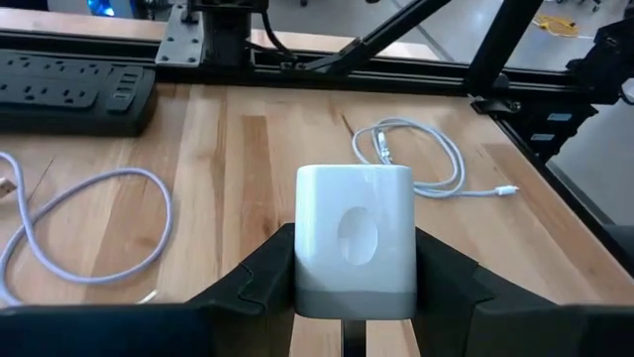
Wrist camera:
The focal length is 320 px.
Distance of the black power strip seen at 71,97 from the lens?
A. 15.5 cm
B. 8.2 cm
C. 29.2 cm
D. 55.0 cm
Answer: C. 29.2 cm
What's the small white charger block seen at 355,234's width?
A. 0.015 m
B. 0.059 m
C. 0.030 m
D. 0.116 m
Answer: C. 0.030 m
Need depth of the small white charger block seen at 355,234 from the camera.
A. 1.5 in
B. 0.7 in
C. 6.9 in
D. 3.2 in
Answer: D. 3.2 in
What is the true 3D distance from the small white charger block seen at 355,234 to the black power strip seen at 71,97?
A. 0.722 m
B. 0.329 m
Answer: B. 0.329 m
